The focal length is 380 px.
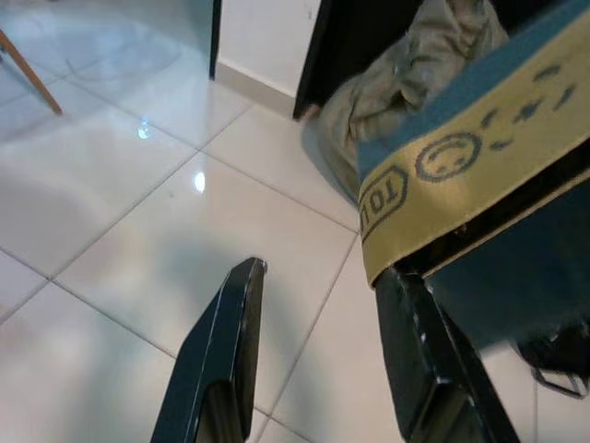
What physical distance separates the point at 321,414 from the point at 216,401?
834 millimetres

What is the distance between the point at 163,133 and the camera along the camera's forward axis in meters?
1.157

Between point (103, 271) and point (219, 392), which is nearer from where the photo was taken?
point (219, 392)

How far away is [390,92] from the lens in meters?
0.959

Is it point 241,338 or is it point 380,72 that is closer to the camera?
point 241,338

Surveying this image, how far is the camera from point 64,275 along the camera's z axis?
836 millimetres

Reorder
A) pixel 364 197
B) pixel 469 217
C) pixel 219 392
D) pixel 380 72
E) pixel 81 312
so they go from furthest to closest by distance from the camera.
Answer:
pixel 380 72, pixel 81 312, pixel 364 197, pixel 469 217, pixel 219 392

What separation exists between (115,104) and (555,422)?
1.497 metres

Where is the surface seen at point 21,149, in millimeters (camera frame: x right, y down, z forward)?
(-738, -193, 992)

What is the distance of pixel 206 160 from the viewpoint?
1.130m

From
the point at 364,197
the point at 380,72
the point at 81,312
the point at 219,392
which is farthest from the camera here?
the point at 380,72

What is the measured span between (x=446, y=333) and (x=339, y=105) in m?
1.063

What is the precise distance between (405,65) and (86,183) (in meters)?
0.872

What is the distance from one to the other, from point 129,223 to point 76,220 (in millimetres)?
121

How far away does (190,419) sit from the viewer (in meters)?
0.060

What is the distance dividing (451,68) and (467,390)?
94.9cm

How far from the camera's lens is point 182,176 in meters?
1.068

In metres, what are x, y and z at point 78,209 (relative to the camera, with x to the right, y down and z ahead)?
(-0.547, -0.029, 0.929)

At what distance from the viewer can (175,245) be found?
936 millimetres

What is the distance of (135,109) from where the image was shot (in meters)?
1.193

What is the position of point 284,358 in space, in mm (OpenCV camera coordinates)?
(-33, 309, 848)

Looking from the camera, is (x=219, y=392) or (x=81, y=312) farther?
(x=81, y=312)

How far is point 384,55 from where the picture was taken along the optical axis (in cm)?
102.7
